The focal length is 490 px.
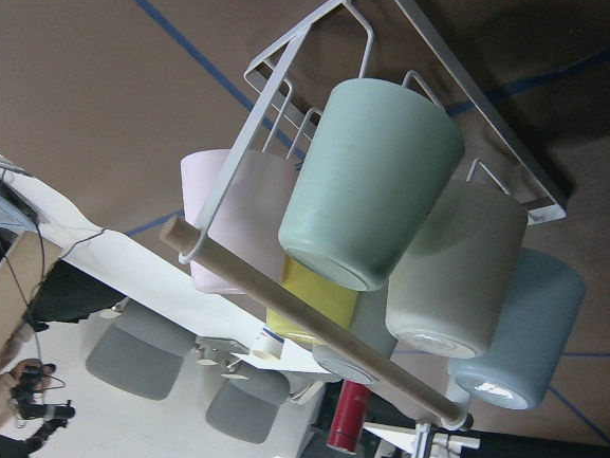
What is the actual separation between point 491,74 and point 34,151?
1.747 feet

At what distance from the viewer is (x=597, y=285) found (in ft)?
1.473

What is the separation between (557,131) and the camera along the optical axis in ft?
1.057

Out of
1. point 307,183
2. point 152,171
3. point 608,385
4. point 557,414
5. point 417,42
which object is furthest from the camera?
point 557,414

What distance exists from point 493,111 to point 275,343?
0.893m

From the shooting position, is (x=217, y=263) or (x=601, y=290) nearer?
(x=217, y=263)

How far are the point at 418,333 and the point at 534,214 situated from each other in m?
0.186

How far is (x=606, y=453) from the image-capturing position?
85.5 cm

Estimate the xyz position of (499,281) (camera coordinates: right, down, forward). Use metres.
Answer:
(0.104, 0.028, 0.260)

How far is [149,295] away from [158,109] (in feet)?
3.285

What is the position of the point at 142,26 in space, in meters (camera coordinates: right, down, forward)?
(-0.121, -0.150, 0.372)

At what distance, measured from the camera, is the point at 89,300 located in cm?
146.3

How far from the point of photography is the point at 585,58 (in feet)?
0.905

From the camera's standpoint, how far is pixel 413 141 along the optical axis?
0.221 meters

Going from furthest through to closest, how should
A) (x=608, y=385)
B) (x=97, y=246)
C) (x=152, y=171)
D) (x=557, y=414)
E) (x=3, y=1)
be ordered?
(x=97, y=246) → (x=557, y=414) → (x=608, y=385) → (x=152, y=171) → (x=3, y=1)

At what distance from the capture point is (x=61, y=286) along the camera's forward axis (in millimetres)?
1435

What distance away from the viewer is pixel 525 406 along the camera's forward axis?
286 millimetres

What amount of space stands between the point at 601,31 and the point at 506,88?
0.060 m

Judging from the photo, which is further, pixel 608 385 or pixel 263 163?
pixel 608 385

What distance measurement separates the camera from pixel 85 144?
21.50 inches

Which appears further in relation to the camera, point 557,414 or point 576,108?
point 557,414

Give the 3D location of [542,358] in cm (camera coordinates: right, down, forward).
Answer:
(13.7, 7.4, 27.8)

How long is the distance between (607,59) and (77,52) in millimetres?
393
